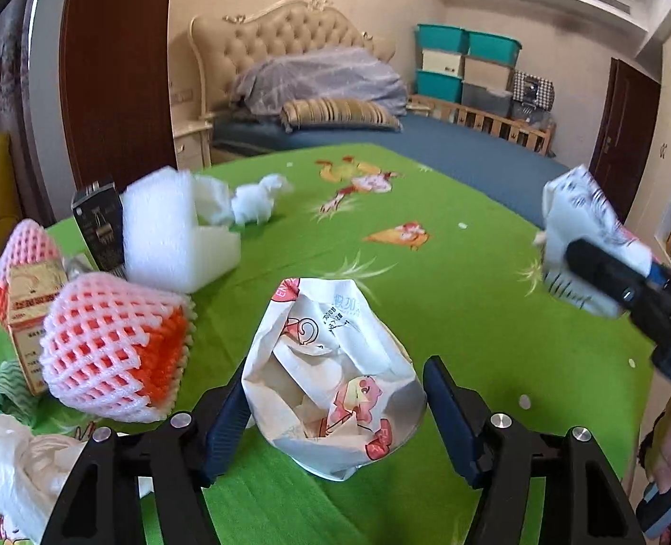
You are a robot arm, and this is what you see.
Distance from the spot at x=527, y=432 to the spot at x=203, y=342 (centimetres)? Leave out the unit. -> 17.6
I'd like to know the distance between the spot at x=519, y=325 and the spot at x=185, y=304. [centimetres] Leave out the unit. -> 23.0
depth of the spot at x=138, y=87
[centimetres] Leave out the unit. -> 46.6
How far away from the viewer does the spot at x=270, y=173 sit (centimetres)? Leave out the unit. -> 39.9
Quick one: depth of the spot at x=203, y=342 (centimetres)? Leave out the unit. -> 17.0
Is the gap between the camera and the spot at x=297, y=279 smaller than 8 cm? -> no
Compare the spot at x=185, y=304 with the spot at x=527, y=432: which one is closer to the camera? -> spot at x=527, y=432
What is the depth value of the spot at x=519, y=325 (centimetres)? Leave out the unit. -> 19.0
